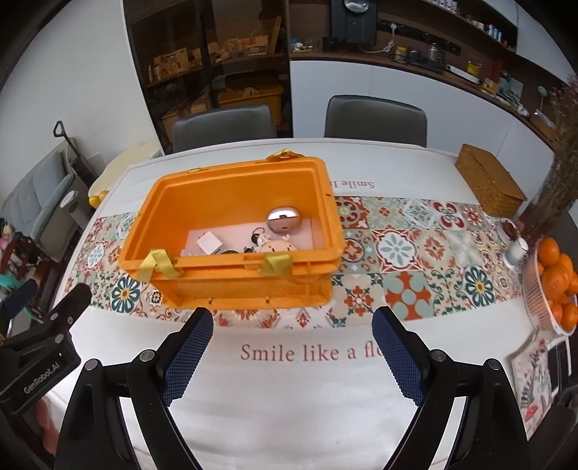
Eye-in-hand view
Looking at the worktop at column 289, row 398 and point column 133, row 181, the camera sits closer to the worktop at column 289, row 398.
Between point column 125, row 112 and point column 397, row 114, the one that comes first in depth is point column 397, row 114.
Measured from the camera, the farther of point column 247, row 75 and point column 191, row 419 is point column 247, row 75.
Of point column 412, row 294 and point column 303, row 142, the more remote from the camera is point column 303, row 142.
